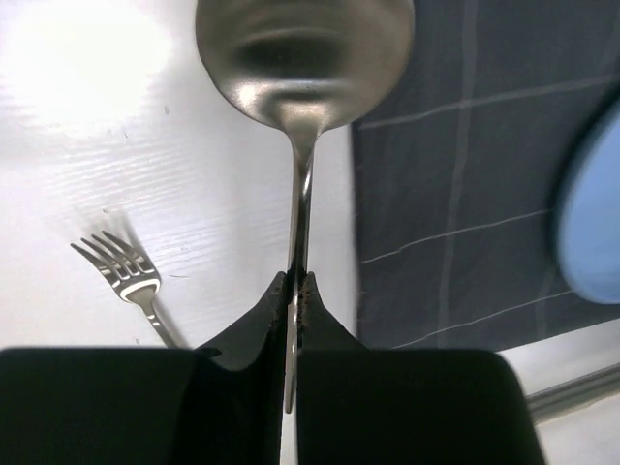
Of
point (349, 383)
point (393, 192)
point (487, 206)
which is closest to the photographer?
point (349, 383)

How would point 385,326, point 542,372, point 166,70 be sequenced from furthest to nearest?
point 542,372 → point 385,326 → point 166,70

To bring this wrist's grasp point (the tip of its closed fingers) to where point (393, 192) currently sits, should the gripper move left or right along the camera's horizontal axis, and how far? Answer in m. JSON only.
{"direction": "right", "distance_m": 0.059}

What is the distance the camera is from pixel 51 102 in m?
0.178

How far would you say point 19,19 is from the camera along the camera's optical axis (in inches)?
6.41

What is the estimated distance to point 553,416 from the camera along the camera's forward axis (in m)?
0.421

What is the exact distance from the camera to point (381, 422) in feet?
0.098

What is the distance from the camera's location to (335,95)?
0.381ft

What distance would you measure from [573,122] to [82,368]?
1.006ft

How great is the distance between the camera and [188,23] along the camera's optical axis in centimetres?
17.8

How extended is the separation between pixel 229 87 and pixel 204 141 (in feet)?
0.313

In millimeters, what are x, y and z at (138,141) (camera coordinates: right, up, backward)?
(-89, 49, -195)

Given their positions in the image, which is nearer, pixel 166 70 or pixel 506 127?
pixel 166 70

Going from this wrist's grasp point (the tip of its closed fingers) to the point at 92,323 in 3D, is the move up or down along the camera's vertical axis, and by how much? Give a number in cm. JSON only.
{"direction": "down", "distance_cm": 3.7}

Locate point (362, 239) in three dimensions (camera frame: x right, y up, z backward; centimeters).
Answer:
(3.4, -0.2, -25.0)

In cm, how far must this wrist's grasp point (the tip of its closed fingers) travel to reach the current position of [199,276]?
11.0

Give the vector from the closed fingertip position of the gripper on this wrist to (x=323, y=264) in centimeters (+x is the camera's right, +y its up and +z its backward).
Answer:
(1.5, -0.3, -10.8)

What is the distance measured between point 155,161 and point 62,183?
4.8 cm

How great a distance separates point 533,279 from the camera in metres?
0.314

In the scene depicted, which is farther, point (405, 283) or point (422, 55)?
point (405, 283)

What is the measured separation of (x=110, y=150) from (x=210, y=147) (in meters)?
0.050

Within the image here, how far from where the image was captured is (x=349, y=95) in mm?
117

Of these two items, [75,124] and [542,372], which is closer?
[75,124]

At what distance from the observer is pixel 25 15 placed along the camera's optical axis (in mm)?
163

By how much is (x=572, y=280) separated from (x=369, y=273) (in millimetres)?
162

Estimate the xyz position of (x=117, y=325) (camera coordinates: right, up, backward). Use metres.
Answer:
(-0.122, -0.056, -0.239)
